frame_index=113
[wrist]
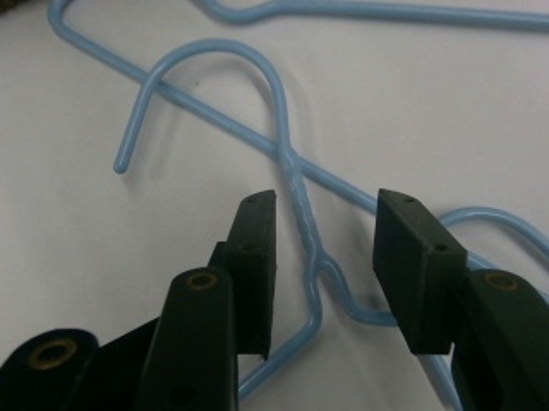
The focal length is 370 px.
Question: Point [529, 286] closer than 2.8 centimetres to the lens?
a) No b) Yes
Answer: a)

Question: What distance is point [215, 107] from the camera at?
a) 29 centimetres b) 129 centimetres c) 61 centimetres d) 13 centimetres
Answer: d)

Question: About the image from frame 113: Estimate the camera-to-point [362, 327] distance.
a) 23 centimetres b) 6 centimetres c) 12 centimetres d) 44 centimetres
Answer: c)

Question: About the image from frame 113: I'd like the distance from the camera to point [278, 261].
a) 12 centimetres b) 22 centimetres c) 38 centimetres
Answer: a)

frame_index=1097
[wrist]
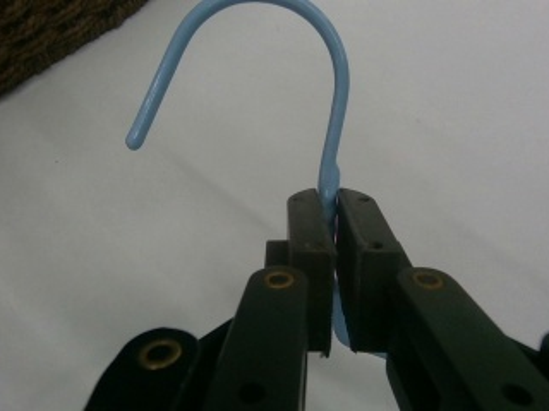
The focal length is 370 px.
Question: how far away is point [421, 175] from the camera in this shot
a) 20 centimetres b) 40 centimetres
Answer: a)

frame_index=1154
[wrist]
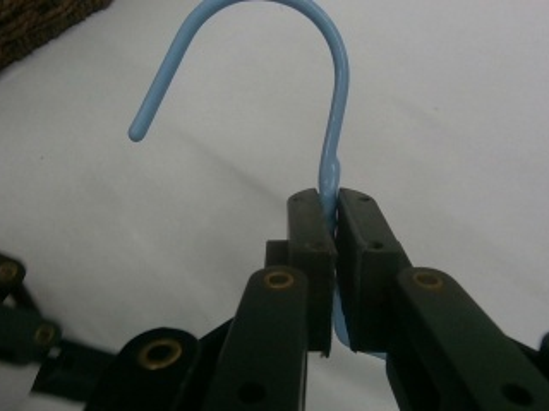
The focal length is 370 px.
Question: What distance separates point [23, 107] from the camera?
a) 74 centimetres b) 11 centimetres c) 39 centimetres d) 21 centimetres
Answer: d)

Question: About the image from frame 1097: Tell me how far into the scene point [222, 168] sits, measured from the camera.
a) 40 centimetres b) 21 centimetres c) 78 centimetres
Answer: b)

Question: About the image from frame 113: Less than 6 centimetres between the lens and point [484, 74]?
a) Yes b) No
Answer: b)

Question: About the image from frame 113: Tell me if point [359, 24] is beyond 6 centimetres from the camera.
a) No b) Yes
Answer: b)

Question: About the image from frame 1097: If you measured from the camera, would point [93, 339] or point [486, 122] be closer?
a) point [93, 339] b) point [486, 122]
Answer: a)

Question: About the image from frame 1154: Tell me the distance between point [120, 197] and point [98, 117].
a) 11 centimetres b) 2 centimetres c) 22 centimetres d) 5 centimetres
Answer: d)

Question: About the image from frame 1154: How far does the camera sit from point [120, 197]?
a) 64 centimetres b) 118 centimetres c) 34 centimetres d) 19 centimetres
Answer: d)

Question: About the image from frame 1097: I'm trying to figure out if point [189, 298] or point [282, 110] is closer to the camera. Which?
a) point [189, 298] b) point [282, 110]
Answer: a)

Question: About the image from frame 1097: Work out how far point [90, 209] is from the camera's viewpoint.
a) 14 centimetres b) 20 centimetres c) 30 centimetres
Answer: b)

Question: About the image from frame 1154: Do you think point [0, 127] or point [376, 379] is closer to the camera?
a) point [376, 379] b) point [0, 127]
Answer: a)

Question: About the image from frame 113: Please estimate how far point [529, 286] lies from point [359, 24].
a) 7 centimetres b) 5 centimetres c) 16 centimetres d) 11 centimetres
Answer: d)

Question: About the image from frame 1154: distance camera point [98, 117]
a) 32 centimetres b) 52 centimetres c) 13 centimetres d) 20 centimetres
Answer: d)

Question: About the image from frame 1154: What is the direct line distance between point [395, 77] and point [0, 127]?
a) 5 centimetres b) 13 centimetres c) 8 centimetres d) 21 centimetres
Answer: d)

